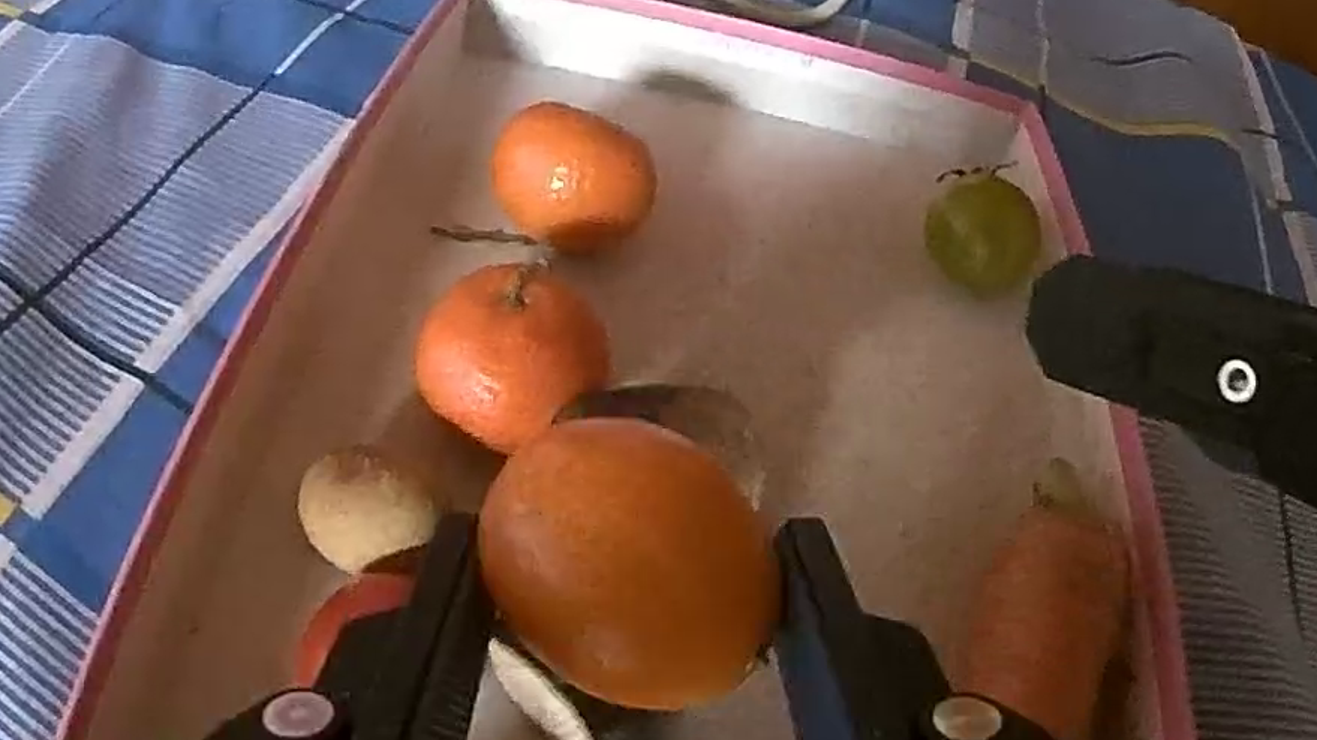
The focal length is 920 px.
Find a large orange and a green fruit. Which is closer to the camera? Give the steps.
Large orange: pixel (622, 555), depth ≈ 9.9 cm
Green fruit: pixel (980, 223), depth ≈ 23.3 cm
Depths: 9.9 < 23.3
Answer: large orange
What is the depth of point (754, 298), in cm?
23.4
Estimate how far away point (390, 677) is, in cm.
8.4
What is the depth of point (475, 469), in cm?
18.5
